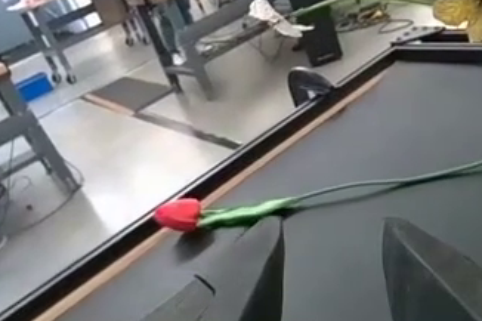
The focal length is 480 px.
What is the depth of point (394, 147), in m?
0.516
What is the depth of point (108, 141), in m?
3.818
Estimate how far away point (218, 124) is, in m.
3.357
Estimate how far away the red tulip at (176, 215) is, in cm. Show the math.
True size ≈ 4.8 cm
Endpoints: (154, 215), (201, 215)
Size in the image = 201 - 154 = 47 px
Depth = focal length * true size / size in the image = 480 * 4.8 / 47 = 49.0 cm
